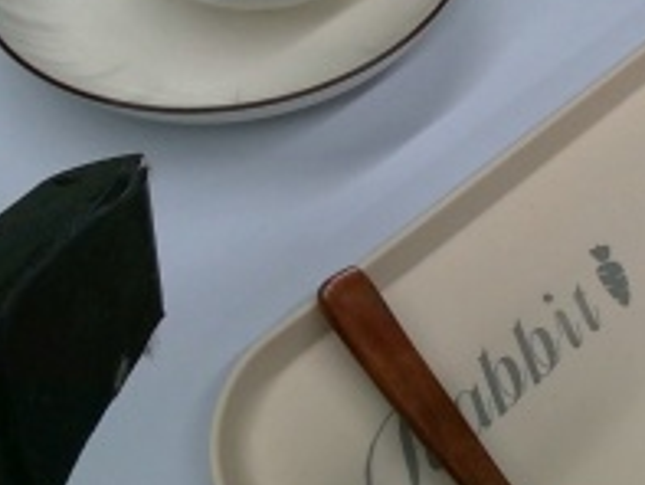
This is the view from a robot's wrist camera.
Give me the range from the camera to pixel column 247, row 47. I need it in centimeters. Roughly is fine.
26 cm
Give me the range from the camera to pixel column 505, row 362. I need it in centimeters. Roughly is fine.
20 cm
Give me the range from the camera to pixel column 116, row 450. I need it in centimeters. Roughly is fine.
21 cm
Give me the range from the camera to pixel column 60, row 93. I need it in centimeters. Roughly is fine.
26 cm
